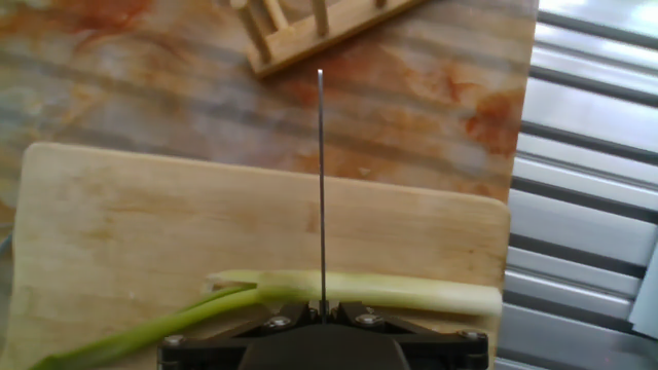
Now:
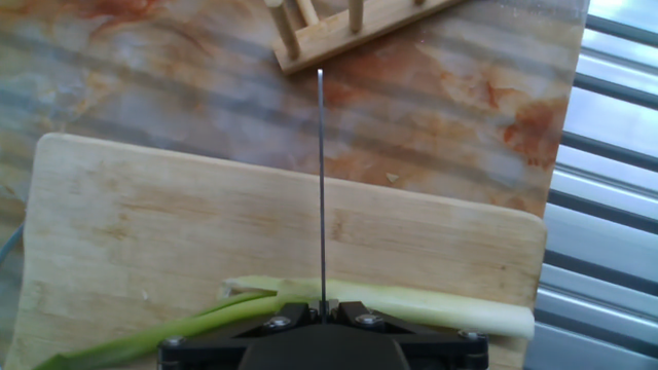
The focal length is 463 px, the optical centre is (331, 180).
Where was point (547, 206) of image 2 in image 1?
[511, 191]
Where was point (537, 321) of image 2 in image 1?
[504, 300]
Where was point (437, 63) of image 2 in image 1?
[401, 62]
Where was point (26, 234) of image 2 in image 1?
[15, 241]
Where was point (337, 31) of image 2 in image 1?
[305, 35]
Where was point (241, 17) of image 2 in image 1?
[215, 27]
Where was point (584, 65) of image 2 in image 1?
[538, 57]
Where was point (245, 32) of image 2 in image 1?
[219, 41]
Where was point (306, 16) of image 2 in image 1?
[276, 22]
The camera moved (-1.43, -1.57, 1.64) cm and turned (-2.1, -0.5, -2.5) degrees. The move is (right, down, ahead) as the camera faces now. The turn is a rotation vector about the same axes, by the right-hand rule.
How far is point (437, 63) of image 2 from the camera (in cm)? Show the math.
In image 1: (401, 62)
Lens distortion: small
Without the rotation = (401, 62) rotated by (2.1, 0.5, 2.5) degrees = (411, 47)
Shift in x = 411 - 437 = -26 px
Pixels from centre = 411 - 331 = 80 px
Depth = (focal length * move right - pixels from centre * move ahead) / shift = (463 * (-1.43) - 80 * 1.64) / (-26) = (-662.09 - 131.2) / (-26) = -793.29 / (-26) = 30.5 cm
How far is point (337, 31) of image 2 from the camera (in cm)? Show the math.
In image 1: (305, 35)
Lens distortion: small
Without the rotation = (305, 35) rotated by (2.1, 0.5, 2.5) degrees = (316, 15)
Shift in x = 316 - 337 = -21 px
Pixels from centre = 316 - 331 = -15 px
Depth = (focal length * move right - pixels from centre * move ahead) / shift = (463 * (-1.43) - (-15) * 1.64) / (-21) = (-662.09 - (-24.6)) / (-21) = -637.49 / (-21) = 30.4 cm
